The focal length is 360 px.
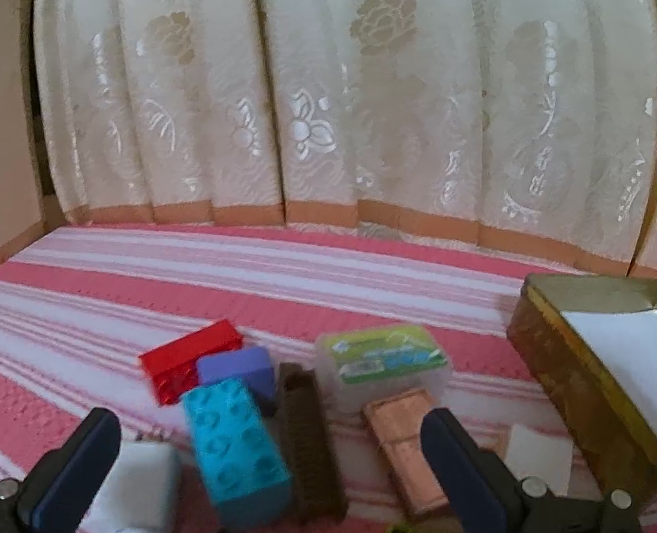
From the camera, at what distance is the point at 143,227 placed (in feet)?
1.526

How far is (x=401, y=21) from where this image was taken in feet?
1.076

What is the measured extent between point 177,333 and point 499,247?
39.3cm

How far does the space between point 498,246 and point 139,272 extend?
431mm

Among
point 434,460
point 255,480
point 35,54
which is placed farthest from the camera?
point 35,54

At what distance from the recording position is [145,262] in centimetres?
36.5

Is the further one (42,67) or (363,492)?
(42,67)

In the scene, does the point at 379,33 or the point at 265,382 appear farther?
the point at 379,33

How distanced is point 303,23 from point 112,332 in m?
0.356

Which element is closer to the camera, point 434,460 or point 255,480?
point 434,460

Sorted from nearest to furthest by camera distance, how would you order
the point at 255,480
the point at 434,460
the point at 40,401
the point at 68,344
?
the point at 434,460
the point at 255,480
the point at 40,401
the point at 68,344

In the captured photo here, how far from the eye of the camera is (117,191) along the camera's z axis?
45.5 cm

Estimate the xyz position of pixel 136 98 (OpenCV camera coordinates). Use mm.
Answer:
(-236, -228, 385)

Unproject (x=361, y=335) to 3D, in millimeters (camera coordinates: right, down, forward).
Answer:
(21, 43, 226)

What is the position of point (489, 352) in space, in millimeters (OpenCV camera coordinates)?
(128, 63, 258)

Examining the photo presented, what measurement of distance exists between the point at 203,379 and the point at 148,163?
1.238 feet

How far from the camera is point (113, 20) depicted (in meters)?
0.330

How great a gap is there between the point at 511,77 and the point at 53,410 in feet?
1.739

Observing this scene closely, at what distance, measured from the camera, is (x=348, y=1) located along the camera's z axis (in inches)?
13.76

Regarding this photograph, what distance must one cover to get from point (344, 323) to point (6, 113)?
0.547 metres

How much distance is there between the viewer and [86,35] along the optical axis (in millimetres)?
336

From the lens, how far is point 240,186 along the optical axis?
0.435m

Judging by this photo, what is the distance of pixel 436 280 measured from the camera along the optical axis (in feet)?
1.174
